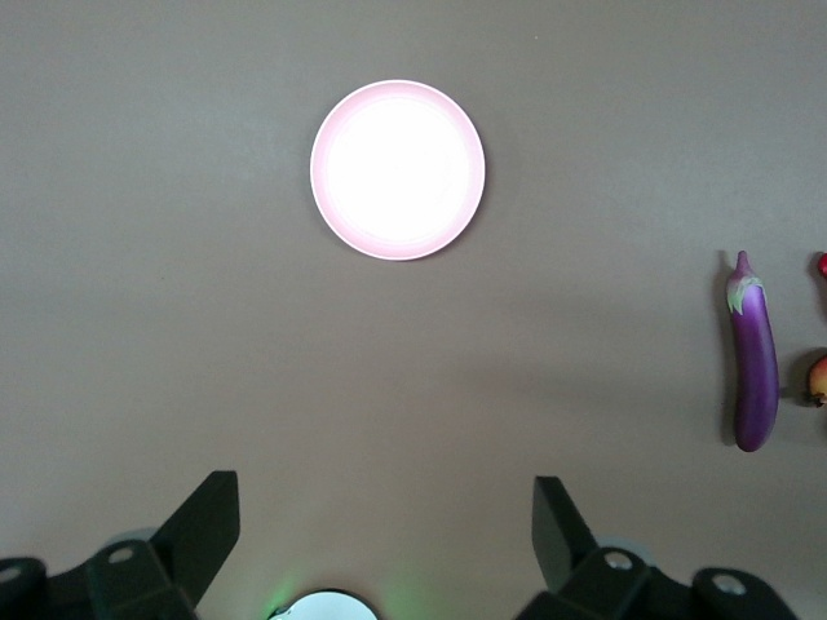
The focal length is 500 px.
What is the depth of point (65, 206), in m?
0.610
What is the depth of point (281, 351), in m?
0.637
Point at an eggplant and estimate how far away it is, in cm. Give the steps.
Position in the image: (756, 403)
Endpoints: (747, 257), (759, 446)
Size in pixels = sqrt((759 - 747)^2 + (446 - 257)^2) = 189 px
Physical size: about 23.2 cm
Distance from the camera = focal length * physical size / size in pixels = 500 * 23.2 / 189 = 61.4 cm
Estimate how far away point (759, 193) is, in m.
0.580
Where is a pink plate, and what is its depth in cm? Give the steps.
Position in the image: (397, 162)
Endpoints: (397, 80), (397, 258)
Size in pixels = 258 - 80 = 178 px
Physical size: about 19.6 cm
Distance from the camera = focal length * physical size / size in pixels = 500 * 19.6 / 178 = 55.1 cm
